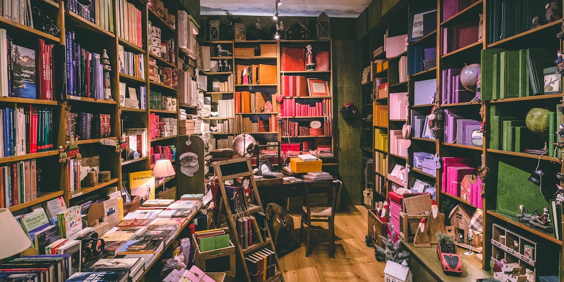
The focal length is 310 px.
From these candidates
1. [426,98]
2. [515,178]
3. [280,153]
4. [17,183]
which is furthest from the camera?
[280,153]

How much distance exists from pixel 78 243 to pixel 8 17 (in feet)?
3.93

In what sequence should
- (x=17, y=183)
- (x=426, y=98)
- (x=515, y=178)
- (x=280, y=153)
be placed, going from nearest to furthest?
(x=17, y=183) < (x=515, y=178) < (x=426, y=98) < (x=280, y=153)

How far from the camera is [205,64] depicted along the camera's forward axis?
208 inches

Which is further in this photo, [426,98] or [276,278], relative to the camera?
[426,98]

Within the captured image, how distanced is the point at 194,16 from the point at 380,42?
295 cm

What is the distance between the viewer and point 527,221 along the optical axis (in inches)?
77.5

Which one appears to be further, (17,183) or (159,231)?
(159,231)

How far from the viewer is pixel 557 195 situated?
5.54ft

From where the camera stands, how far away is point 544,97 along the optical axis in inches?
71.9

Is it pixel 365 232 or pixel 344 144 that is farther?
pixel 344 144

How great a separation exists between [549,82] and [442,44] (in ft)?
4.21

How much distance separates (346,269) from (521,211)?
176cm

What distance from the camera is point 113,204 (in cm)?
237

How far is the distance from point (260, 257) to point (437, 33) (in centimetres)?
272

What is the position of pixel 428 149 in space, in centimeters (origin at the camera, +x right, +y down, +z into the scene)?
(176, 10, 374)

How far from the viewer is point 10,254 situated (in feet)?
3.73

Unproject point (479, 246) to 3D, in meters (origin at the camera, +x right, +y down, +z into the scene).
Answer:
(1.68, 0.90, 2.65)

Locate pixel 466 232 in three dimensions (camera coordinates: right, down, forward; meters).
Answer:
(1.66, 0.82, 2.80)

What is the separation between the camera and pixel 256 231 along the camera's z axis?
9.48ft

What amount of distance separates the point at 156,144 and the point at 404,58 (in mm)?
3329

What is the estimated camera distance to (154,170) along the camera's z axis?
312cm

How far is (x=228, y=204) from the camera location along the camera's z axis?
269 centimetres
